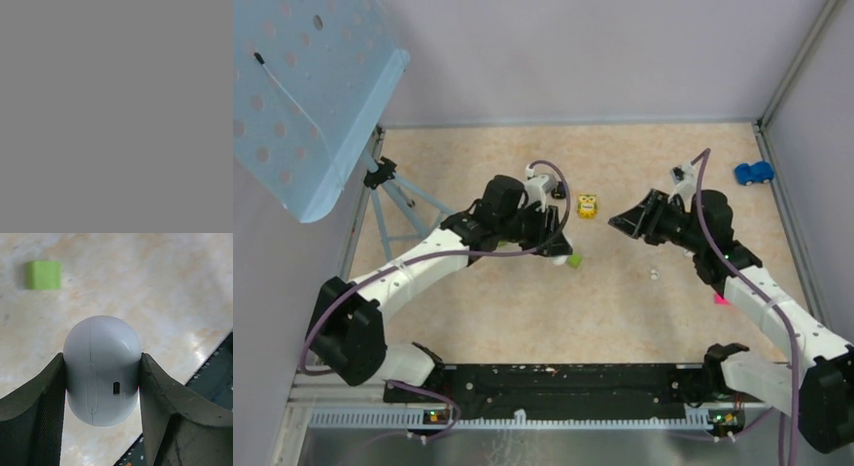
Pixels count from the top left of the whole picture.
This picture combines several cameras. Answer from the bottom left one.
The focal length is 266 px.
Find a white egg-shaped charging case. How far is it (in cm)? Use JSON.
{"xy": [102, 371], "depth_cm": 12.7}
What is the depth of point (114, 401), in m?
0.133
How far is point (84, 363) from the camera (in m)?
0.126
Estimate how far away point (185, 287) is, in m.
0.363
